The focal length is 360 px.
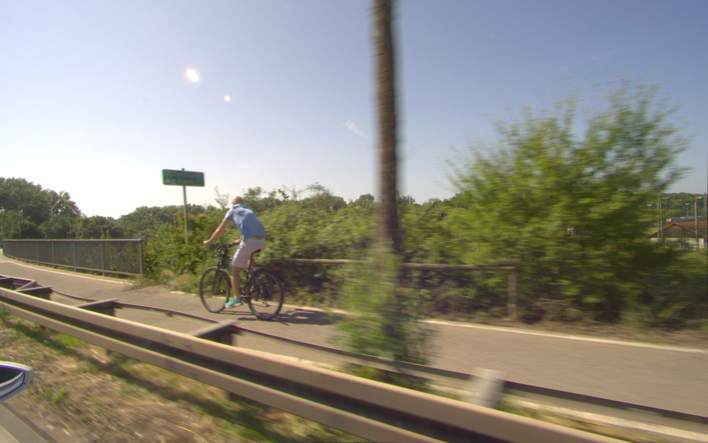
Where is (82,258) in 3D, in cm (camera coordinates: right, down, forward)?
(-862, 93, 1146)

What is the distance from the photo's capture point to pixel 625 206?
419 cm

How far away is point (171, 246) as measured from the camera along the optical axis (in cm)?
848

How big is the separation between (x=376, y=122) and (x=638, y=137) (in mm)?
3961

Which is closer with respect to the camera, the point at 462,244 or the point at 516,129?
the point at 516,129

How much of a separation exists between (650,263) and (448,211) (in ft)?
9.69

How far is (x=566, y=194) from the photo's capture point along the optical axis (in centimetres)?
475

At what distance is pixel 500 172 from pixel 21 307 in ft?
21.0

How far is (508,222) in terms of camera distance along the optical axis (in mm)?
4891

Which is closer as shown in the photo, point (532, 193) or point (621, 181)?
point (621, 181)

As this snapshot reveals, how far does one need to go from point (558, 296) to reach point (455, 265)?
1325 millimetres

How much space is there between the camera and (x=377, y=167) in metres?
2.60

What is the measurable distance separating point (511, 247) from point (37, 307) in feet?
19.7

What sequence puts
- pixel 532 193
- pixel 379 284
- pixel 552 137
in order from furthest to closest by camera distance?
pixel 379 284
pixel 532 193
pixel 552 137

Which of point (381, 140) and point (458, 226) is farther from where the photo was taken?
point (458, 226)

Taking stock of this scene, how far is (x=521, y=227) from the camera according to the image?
5.01m

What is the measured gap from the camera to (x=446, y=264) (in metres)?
5.43

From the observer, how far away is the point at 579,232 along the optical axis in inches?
189

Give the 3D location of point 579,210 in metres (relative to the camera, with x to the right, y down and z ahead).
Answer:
(2.92, -0.22, 4.71)

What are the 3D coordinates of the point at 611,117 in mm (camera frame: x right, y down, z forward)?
(3307, -1361, 4660)

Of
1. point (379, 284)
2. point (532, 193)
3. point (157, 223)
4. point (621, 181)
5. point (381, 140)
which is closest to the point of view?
point (381, 140)

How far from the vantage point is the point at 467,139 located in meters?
5.77

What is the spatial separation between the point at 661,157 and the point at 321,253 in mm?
5167
